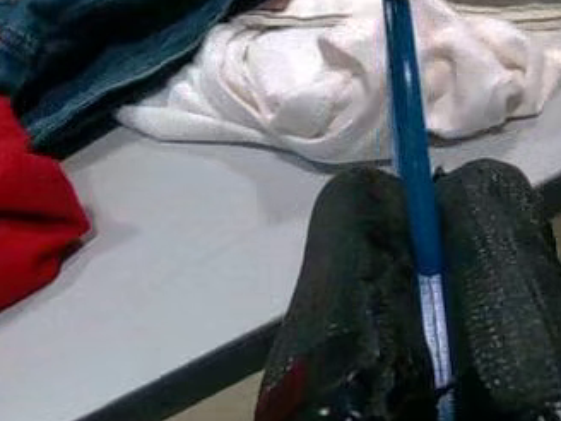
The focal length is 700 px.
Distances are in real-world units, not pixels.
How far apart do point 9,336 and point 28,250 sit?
33mm

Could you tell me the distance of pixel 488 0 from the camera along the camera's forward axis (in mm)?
276

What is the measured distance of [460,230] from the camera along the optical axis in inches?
2.99

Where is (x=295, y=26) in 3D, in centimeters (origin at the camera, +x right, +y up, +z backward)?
(0.7, 8.7, -32.1)

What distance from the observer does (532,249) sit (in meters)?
0.069

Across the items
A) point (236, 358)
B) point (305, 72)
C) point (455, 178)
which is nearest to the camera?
point (455, 178)

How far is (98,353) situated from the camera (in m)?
0.231

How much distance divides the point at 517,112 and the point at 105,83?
20.4 centimetres

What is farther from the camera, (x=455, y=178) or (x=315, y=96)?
(x=315, y=96)

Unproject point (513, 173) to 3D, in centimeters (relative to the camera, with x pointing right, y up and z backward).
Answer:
(3.0, 0.5, -8.5)

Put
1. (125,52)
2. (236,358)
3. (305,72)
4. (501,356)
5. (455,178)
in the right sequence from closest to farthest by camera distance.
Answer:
(501,356) < (455,178) < (236,358) < (305,72) < (125,52)

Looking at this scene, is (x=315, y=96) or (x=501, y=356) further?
(x=315, y=96)

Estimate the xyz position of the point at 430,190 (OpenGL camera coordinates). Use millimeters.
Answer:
(19, 2, -85)

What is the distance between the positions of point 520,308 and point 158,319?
7.16 inches

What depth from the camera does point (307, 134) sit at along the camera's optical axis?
0.806ft

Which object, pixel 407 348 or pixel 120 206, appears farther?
pixel 120 206

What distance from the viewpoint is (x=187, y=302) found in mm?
232

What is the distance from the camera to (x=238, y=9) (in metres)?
0.353

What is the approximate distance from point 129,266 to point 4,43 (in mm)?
164

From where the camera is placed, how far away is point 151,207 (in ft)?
0.933

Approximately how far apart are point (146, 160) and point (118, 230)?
0.047 metres

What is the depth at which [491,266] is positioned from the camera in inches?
2.64
